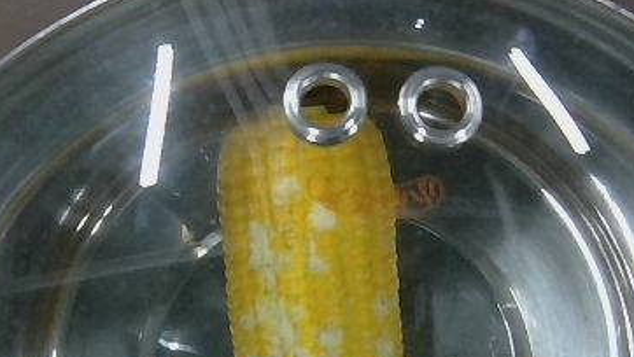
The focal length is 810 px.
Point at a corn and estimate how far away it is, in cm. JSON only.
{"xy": [309, 210], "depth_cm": 21.3}
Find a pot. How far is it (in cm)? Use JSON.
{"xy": [624, 265], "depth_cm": 23.7}
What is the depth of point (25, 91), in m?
0.179
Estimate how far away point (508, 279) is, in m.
0.271
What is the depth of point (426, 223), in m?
0.271
